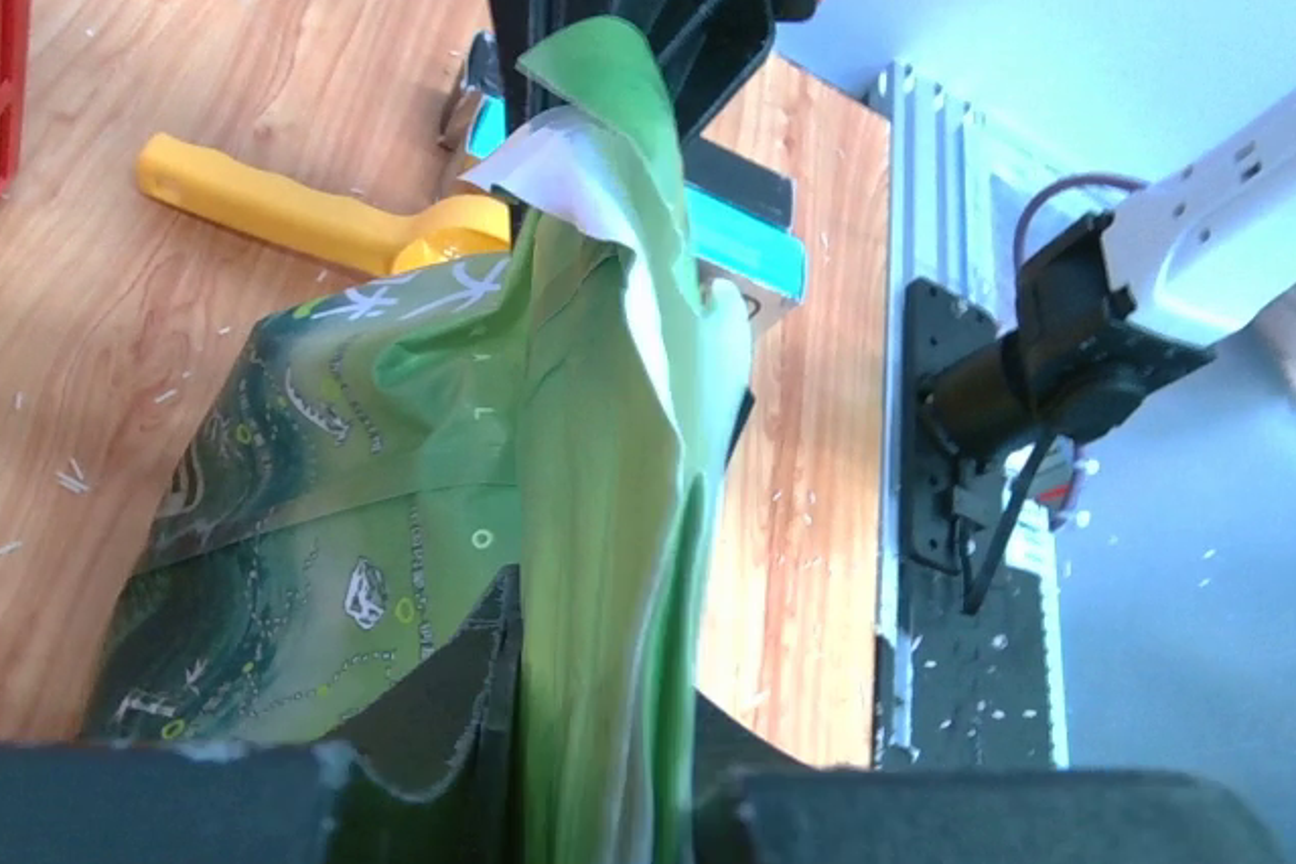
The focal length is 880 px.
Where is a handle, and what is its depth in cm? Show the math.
Location: (242, 197)
Opposite edges: (138, 159), (396, 250)
Size in the image = sqrt((396 - 138)^2 + (250 - 159)^2) = 274 px
Real size ≈ 11.0 cm
Distance from the camera = focal length * real size / size in the image = 880 * 11.0 / 274 = 35.3 cm
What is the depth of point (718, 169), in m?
0.460
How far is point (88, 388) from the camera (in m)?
0.337
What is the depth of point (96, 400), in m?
0.336
